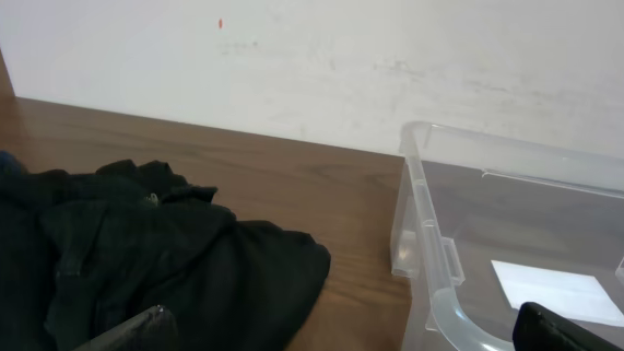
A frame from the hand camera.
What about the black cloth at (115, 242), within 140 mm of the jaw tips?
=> no
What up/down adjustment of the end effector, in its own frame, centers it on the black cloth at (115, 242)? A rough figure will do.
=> down: 65 mm
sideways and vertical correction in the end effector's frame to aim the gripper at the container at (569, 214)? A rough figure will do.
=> right: 261 mm and down: 120 mm
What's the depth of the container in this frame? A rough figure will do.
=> 396 mm
